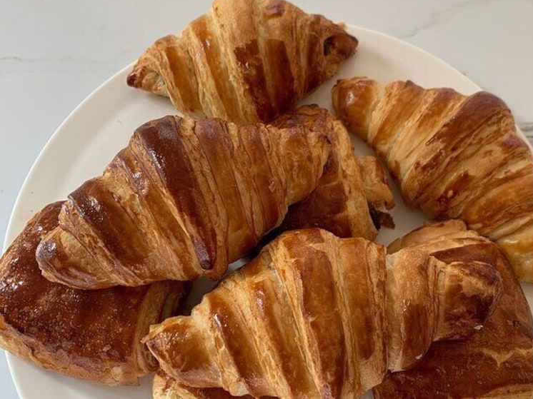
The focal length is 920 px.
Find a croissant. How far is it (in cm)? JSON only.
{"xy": [324, 317], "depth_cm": 38.9}
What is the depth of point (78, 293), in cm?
43.8
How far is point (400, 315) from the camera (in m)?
0.401
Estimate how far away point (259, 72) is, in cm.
48.2
